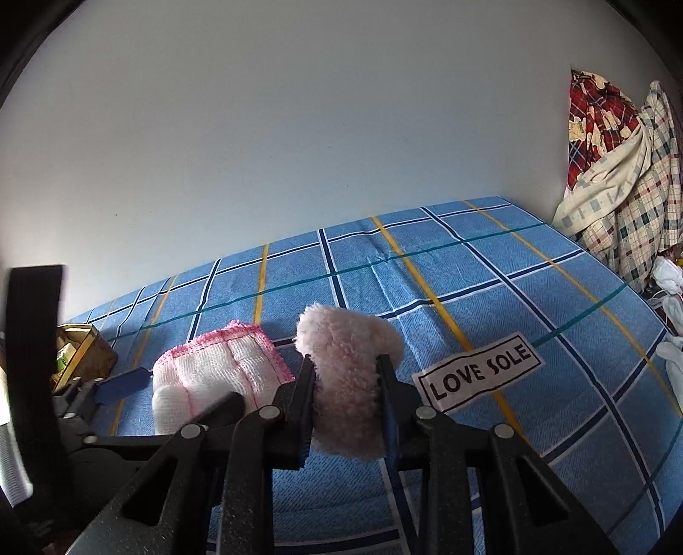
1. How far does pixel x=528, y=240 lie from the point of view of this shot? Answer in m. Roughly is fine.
About 0.26 metres.
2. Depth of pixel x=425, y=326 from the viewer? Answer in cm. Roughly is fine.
About 19 centimetres.
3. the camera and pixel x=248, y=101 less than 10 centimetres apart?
No.
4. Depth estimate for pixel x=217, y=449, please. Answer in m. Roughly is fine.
About 0.06 metres.
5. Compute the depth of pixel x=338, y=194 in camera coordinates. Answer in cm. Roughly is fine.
About 35 centimetres.
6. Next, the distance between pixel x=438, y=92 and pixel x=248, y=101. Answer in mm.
About 258 millimetres.
